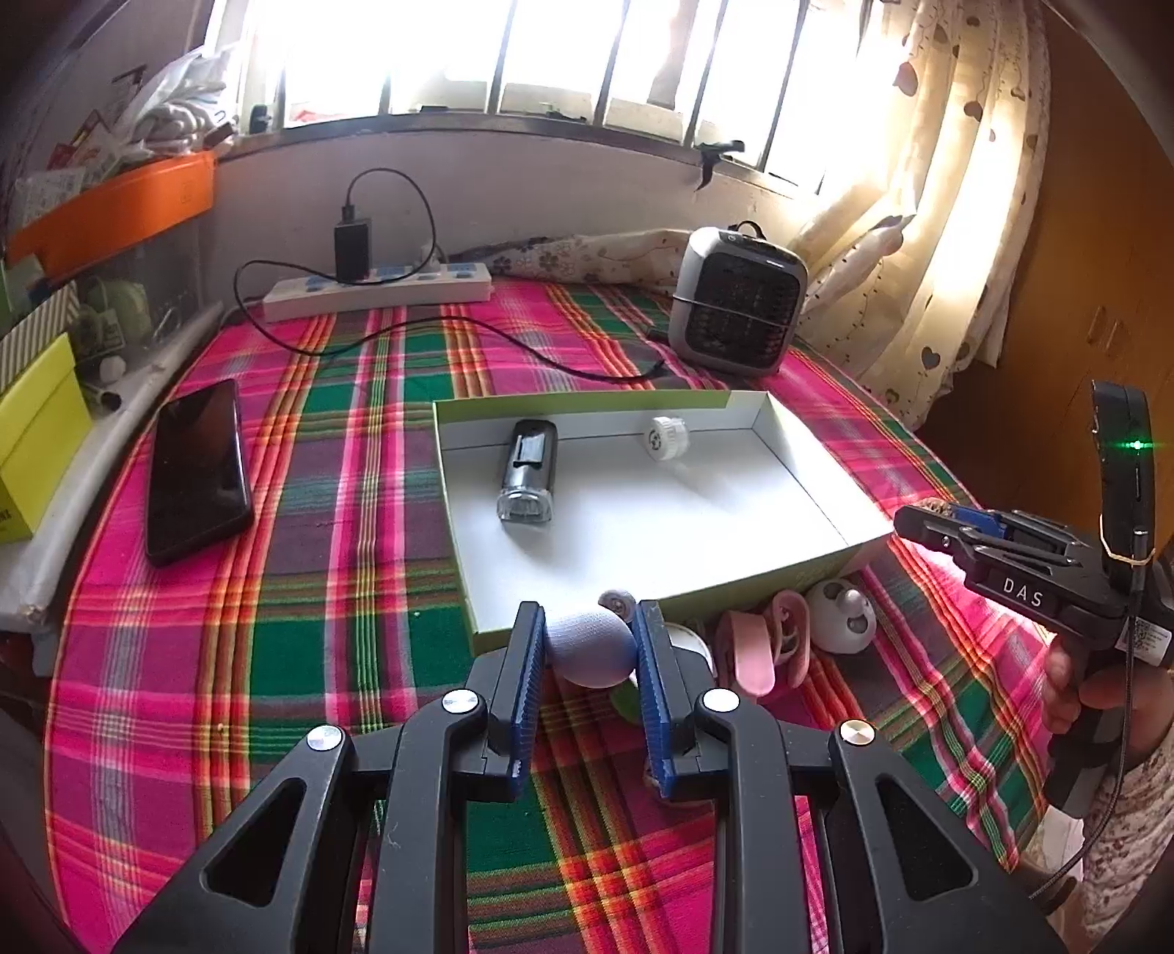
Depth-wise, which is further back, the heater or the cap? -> heater
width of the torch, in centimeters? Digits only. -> 2.5
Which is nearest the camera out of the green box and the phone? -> phone
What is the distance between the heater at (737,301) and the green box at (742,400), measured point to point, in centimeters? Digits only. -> 11.3
